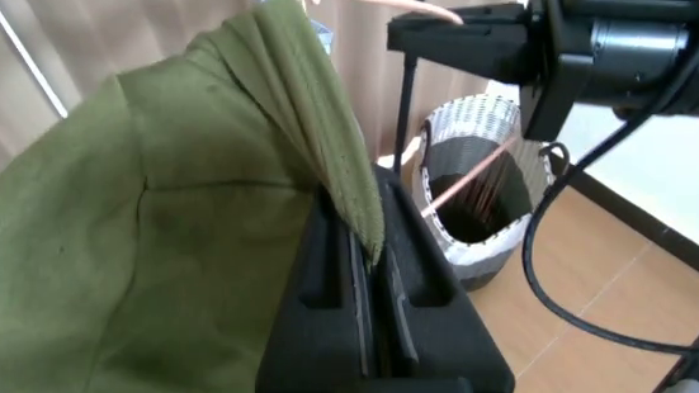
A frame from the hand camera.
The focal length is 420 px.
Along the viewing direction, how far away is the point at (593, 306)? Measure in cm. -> Roughly 137 cm
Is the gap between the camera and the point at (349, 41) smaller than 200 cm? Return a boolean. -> True
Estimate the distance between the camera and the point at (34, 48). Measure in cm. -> Roughly 60 cm
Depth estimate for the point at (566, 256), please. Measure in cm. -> Roughly 147 cm
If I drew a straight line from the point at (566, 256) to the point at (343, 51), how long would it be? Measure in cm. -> Roughly 105 cm
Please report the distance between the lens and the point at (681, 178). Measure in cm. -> Roughly 137 cm
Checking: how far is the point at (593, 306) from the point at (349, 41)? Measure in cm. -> Roughly 113 cm
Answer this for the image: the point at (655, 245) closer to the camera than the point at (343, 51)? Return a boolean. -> False
